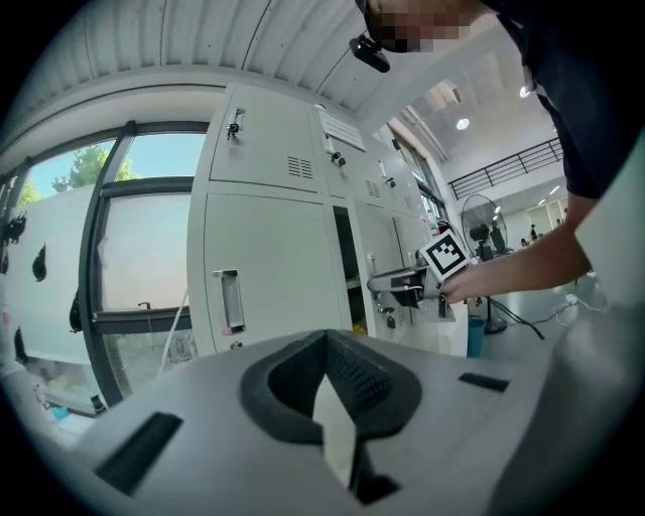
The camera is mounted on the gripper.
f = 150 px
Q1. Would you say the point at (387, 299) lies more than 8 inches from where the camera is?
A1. yes

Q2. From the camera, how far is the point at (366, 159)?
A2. about 21.3 inches

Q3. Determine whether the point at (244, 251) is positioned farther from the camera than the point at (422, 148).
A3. no

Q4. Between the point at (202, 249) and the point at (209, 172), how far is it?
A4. about 6.2 inches

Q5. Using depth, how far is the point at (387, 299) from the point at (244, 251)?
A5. about 13.2 inches

